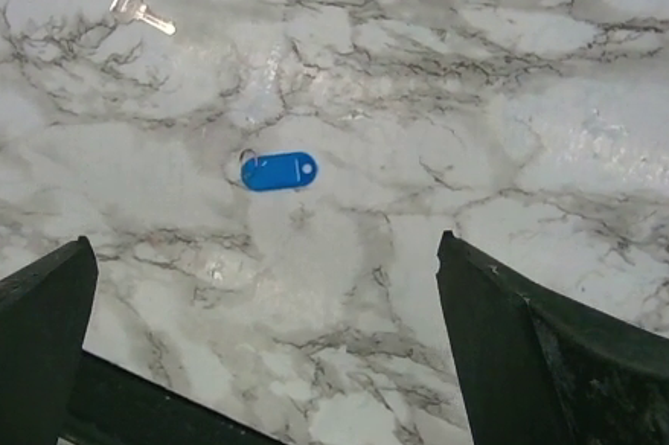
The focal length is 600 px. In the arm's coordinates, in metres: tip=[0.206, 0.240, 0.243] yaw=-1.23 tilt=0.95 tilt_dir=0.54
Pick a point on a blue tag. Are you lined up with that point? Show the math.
Blue tag: at (273, 172)
Spot straight below the gripper: (379, 227)
Gap right in the picture ≈ -0.066 m
Gap up in the picture ≈ 0.035 m
Picture right, in the arm's axes = (cos(yaw), sin(yaw)) = (cos(-1.23), sin(-1.23)) = (0.334, -0.942)
Picture up, in the arm's axes = (-sin(yaw), cos(yaw)) = (0.942, 0.334)
Move = gap right × picture right + gap up × picture up = -0.066 × (0.334, -0.942) + 0.035 × (0.942, 0.334) = (0.011, 0.074) m
Target = tip + move = (0.206, 0.240) + (0.011, 0.074) = (0.217, 0.314) m
Distance to move = √(0.011² + 0.074²) = 0.075 m
Lined up (within 0.02 m)? 0.075 ≥ 0.02, so no
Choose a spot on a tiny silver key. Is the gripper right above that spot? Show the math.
Tiny silver key: at (127, 6)
Spot straight below the gripper: (379, 227)
Gap right in the picture ≈ -0.171 m
Gap up in the picture ≈ 0.154 m
Picture right, in the arm's axes = (cos(yaw), sin(yaw)) = (cos(-1.23), sin(-1.23)) = (0.334, -0.942)
Picture up, in the arm's axes = (-sin(yaw), cos(yaw)) = (0.942, 0.334)
Move = gap right × picture right + gap up × picture up = -0.171 × (0.334, -0.942) + 0.154 × (0.942, 0.334) = (0.088, 0.213) m
Target = tip + move = (0.206, 0.240) + (0.088, 0.213) = (0.294, 0.453) m
Distance to move = √(0.088² + 0.213²) = 0.230 m
Lined up (within 0.02 m)? 0.230 ≥ 0.02, so no
